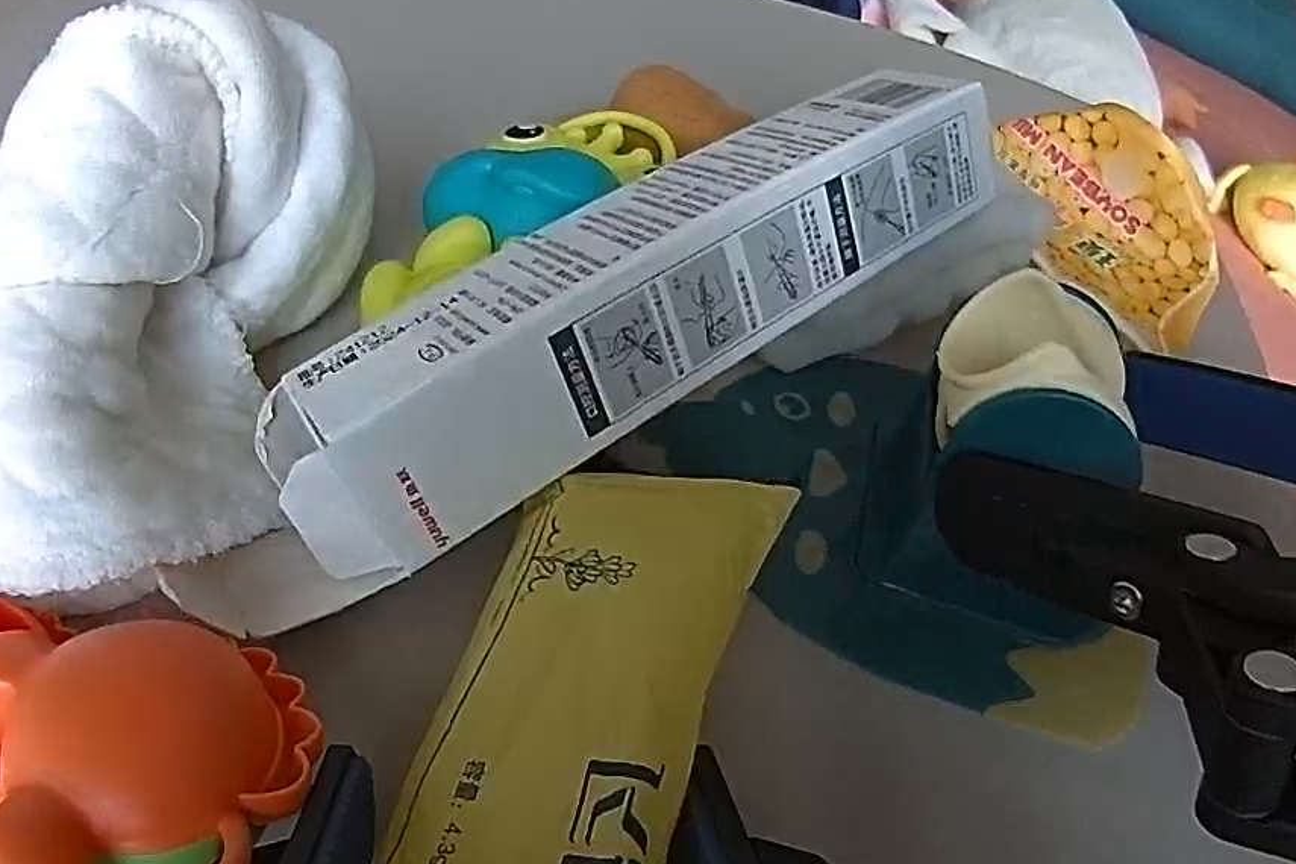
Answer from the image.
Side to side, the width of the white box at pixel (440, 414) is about 3.4cm.
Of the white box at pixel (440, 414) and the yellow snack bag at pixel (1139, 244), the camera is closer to the white box.
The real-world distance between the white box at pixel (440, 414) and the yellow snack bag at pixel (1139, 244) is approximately 20.9cm.
